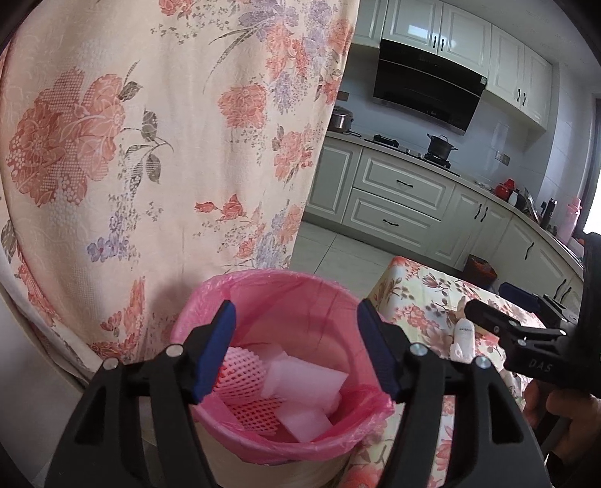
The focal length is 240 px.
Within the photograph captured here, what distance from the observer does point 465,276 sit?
4.976 ft

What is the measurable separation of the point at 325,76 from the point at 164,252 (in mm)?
540

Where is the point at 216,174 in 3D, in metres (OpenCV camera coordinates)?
(-0.113, -0.094, 0.296)

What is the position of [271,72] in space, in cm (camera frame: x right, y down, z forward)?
(-4.1, -25.1, 27.7)

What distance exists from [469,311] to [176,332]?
10.59 inches

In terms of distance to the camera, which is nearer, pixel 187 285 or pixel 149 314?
pixel 149 314

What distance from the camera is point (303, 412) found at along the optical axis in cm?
26.1

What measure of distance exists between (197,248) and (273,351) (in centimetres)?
18.7

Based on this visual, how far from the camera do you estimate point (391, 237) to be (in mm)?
1782

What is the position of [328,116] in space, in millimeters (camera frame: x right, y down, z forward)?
(75, -340, 565)

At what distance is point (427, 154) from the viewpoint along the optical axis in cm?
164.6

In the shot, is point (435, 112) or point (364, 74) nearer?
point (435, 112)

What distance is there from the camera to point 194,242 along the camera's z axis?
30.7cm

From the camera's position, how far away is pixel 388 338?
80 millimetres

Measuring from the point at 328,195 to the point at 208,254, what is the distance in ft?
5.188

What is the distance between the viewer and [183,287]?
31.1cm

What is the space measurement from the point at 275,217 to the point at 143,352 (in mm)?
406

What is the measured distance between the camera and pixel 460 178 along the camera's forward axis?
1.368 m

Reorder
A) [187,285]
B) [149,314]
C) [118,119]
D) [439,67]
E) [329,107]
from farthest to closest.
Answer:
[439,67], [329,107], [187,285], [149,314], [118,119]

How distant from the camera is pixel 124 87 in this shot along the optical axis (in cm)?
11.2

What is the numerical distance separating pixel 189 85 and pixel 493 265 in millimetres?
2116

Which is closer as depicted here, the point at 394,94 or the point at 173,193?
the point at 173,193

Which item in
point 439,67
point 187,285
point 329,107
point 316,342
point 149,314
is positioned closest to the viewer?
point 149,314
